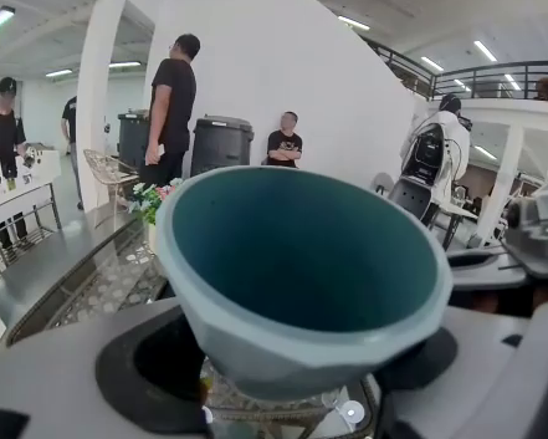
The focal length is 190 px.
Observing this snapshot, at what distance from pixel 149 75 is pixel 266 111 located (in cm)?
171.8

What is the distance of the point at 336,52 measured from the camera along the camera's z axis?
6.215 feet

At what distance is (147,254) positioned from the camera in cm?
43.9

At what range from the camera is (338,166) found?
100.75 inches

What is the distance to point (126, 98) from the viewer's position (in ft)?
9.832

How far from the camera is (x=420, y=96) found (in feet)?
11.723

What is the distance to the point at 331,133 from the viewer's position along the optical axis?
236.4 centimetres

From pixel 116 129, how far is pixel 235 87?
3243 millimetres

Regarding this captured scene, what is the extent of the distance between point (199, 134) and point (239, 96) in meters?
0.911

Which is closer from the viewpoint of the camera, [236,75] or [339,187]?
[339,187]

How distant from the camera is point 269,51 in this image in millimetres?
1847

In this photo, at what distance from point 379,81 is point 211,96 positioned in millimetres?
2374

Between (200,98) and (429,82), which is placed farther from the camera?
(429,82)

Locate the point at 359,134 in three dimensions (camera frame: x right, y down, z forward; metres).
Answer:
(1.239, -1.207, 2.396)

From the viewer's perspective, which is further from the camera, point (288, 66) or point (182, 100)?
point (288, 66)

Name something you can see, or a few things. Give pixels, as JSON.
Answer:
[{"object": "cup", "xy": [300, 271]}]

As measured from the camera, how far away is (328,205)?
10.5 centimetres

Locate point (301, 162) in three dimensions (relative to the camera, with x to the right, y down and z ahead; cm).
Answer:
(37.8, -78.8, 248.9)
